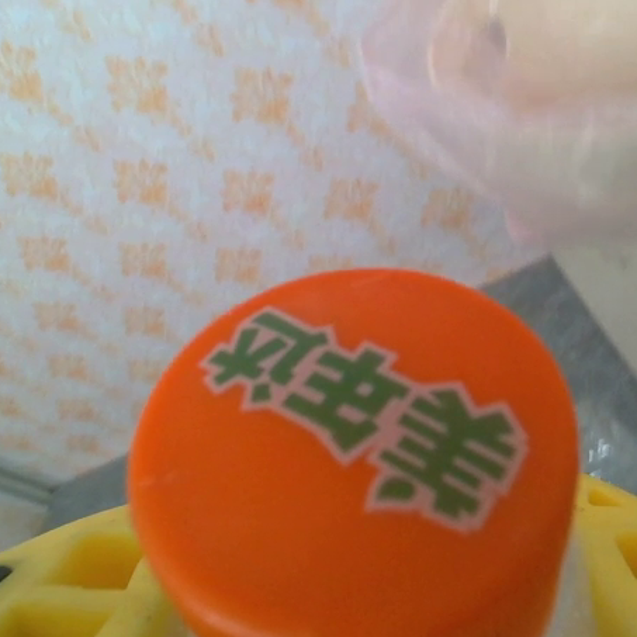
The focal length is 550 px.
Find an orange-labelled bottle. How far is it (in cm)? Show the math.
Pixel: (355, 457)
Opposite edges: (131, 455), (577, 455)
Apparent span = 577 − 131 = 446 px
True span ≈ 4.6 cm
Distance = focal length × true span / apparent span = 550 × 4.6 / 446 = 5.7 cm
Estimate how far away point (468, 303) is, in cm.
6.9
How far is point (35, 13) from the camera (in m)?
0.386
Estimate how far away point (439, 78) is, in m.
0.262
